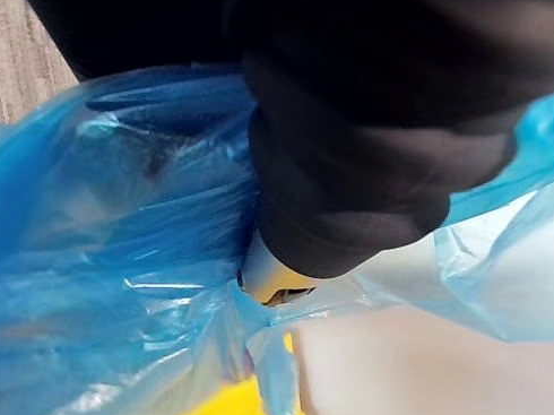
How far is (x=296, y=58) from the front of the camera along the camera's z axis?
0.259 feet

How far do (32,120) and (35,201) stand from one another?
0.02 meters

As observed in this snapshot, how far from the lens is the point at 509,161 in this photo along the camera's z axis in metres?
0.07

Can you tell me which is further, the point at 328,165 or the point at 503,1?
the point at 328,165

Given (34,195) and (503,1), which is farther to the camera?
(34,195)

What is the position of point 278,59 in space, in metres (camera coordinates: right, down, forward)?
(0.000, -0.032, 0.079)

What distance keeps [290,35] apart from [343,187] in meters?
0.04

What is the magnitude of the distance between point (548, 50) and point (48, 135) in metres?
0.11

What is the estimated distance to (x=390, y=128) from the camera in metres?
0.08

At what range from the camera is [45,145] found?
93 mm

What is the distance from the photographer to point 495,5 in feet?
0.17

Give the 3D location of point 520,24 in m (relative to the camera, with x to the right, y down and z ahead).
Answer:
(0.033, -0.024, 0.049)

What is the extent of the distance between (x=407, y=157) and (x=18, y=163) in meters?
0.10

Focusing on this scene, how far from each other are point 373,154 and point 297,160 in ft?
0.06

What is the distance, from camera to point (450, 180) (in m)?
0.07

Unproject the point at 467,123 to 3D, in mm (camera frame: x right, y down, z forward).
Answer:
(36, -15, 67)

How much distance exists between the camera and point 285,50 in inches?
3.07

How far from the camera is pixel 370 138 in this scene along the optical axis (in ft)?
0.27

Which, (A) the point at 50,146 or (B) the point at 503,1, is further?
(A) the point at 50,146

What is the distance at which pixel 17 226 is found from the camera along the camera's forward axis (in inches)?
4.12

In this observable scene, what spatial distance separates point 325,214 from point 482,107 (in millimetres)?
40
